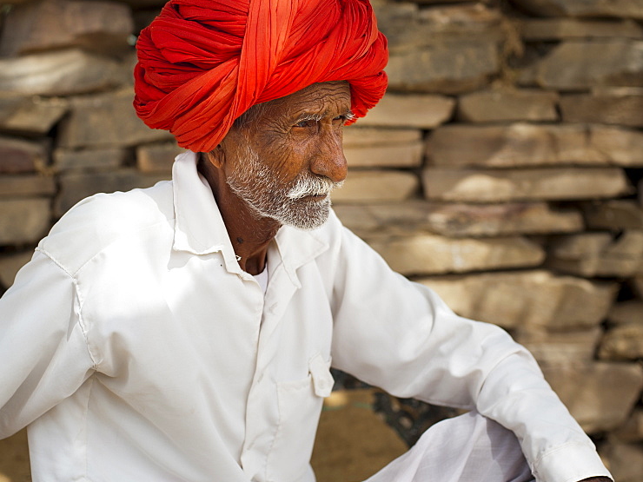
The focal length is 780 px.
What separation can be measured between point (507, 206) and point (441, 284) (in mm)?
438

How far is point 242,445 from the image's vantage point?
1.86 metres

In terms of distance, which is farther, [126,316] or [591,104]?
[591,104]

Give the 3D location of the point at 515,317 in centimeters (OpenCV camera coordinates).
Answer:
(84, 33, 340)

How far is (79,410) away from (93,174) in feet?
5.39

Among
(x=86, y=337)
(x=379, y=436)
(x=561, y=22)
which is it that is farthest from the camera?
(x=561, y=22)

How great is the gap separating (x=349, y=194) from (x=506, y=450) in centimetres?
162

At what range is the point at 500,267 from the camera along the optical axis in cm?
342

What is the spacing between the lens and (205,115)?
5.64 ft

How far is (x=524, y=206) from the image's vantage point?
3.37 meters

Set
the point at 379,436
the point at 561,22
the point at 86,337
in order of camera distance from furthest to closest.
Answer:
1. the point at 561,22
2. the point at 379,436
3. the point at 86,337

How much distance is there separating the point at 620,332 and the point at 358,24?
228 cm

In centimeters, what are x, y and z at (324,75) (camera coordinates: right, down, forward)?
(1, -37, 175)

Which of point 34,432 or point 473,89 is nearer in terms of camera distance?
point 34,432

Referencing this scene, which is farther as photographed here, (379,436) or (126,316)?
(379,436)

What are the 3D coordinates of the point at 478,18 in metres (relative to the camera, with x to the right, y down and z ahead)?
(0.66, -0.93, 3.26)

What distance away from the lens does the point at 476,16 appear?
3.26m

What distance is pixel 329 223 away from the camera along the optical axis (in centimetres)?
206

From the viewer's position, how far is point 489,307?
133 inches

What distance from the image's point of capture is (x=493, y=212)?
3.35m

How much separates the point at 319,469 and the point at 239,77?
4.87ft

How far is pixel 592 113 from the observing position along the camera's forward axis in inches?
131

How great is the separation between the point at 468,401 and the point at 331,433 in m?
0.85
